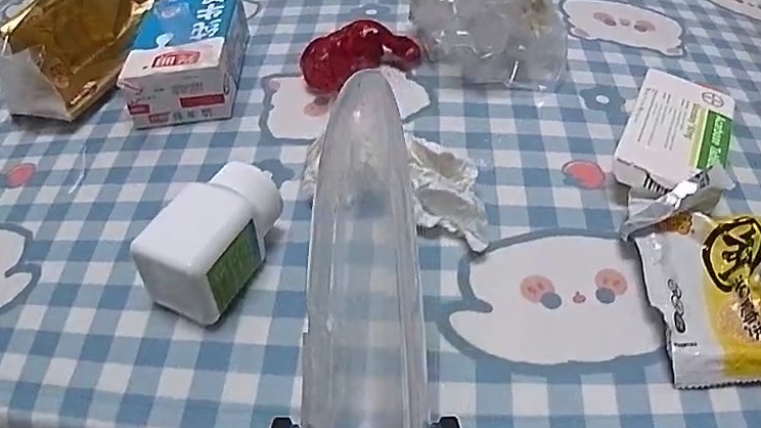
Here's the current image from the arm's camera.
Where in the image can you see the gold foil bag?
x=80, y=37

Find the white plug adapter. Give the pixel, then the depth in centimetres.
The camera can't see the white plug adapter from here.

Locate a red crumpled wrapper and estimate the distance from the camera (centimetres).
x=356, y=52, 38 cm

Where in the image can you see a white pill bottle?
x=209, y=236

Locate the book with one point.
This photo doesn't show any book.

